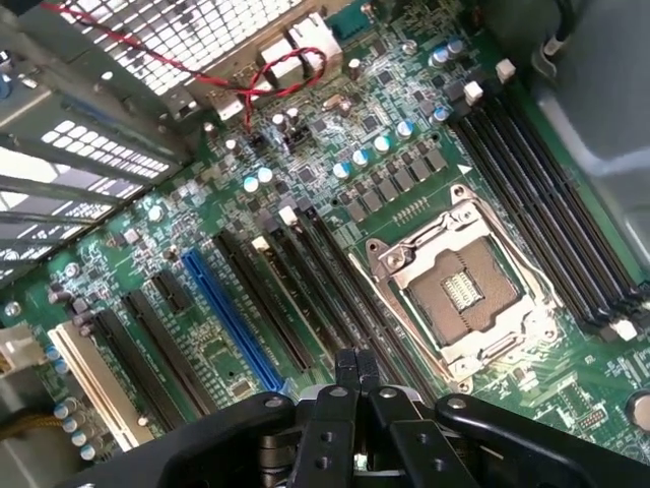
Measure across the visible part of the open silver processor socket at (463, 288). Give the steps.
Physical span ~ 8.5 cm
Opposite edges: (417, 230), (513, 351)
Span in pixels = sqrt((513 - 417)**2 + (351 - 230)**2) = 154 px
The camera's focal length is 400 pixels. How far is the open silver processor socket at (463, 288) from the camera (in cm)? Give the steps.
Distance = focal length * physical span / span in pixels = 400 * 8.5 / 154 = 22.1 cm
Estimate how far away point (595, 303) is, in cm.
21.5
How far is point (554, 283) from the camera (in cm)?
21.7
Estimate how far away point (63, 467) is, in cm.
21.6
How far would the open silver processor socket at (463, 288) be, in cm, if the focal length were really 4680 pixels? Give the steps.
Distance = focal length * physical span / span in pixels = 4680 * 8.5 / 154 = 258.3 cm
